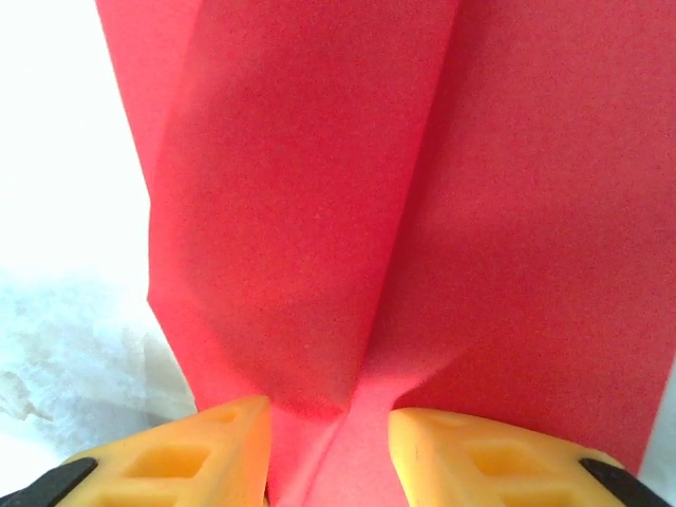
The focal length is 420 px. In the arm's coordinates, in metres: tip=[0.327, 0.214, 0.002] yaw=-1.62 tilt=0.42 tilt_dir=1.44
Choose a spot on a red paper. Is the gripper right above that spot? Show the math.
Red paper: pixel (318, 211)
Going straight down, the gripper lands at: (341, 414)
Error right in the picture ≈ -0.003 m
Error up in the picture ≈ 0.048 m
Picture right, in the arm's axes = (cos(yaw), sin(yaw)) = (cos(-1.62), sin(-1.62)) = (-0.049, -0.999)
Picture up, in the arm's axes = (-sin(yaw), cos(yaw)) = (0.999, -0.049)
Move = error right × picture right + error up × picture up = -0.003 × (-0.049, -0.999) + 0.048 × (0.999, -0.049) = (0.048, 0.001) m
New position = tip + move = (0.327, 0.214) + (0.048, 0.001) = (0.375, 0.215) m
Distance to move = √(0.048² + 0.001²) = 0.048 m
Lined up (within 0.02 m)? 0.048 ≥ 0.02, so no
